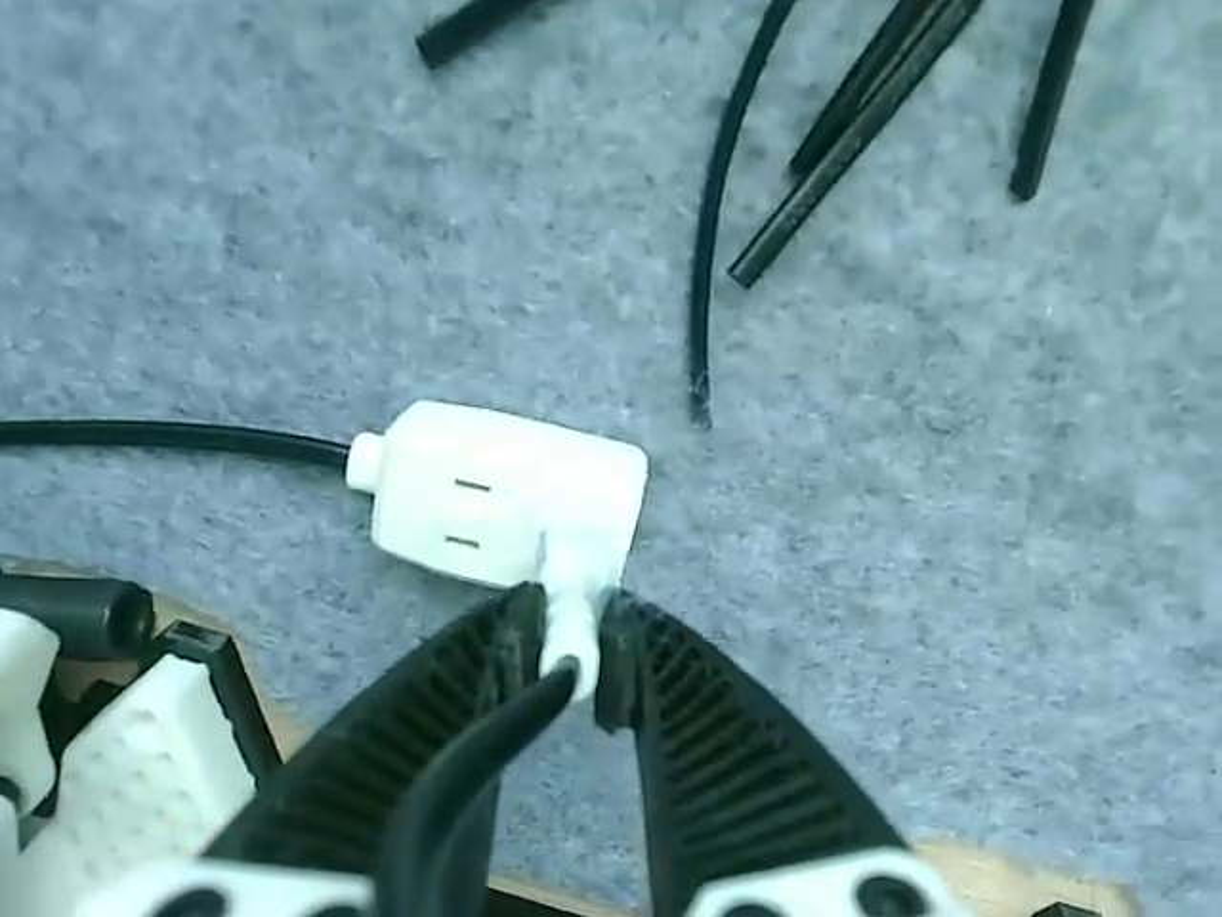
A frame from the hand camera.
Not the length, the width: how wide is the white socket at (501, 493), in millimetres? About 33 mm.
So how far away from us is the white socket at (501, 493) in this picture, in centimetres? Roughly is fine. About 16 cm.
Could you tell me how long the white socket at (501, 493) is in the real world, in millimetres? About 58 mm.
